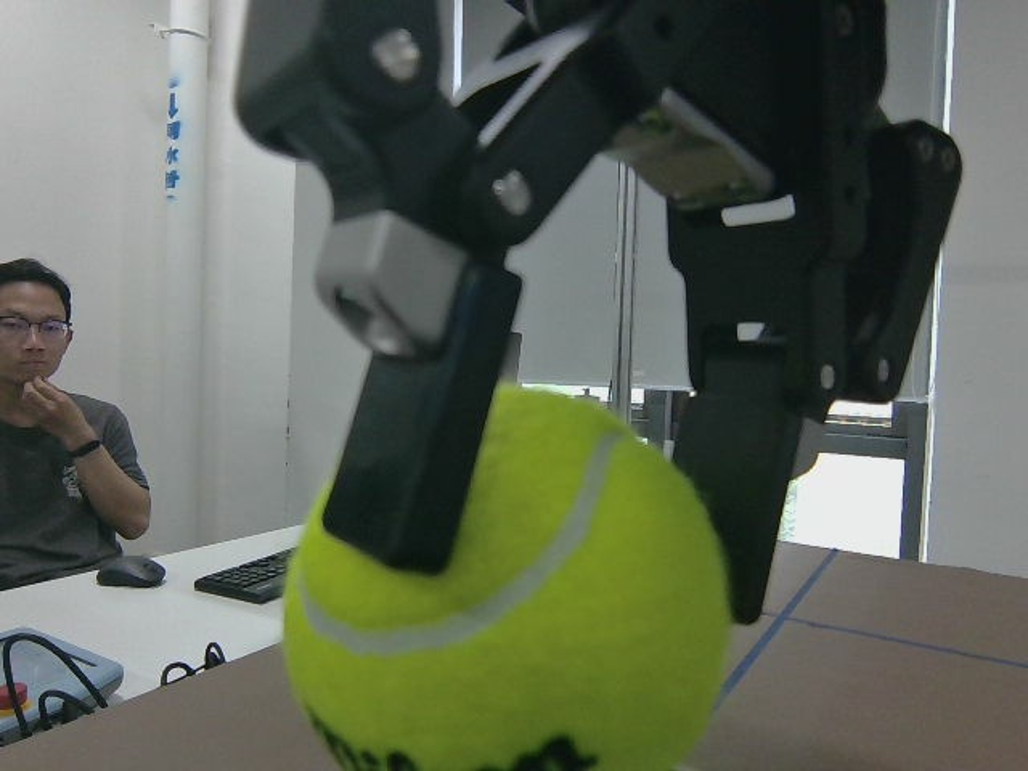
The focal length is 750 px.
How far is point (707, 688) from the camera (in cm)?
9.6
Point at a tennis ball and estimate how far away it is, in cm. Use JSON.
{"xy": [562, 649], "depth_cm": 8.2}
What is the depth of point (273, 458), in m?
2.358
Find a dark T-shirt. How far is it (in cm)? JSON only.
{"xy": [55, 537], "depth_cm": 155.0}
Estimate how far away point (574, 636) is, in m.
0.082
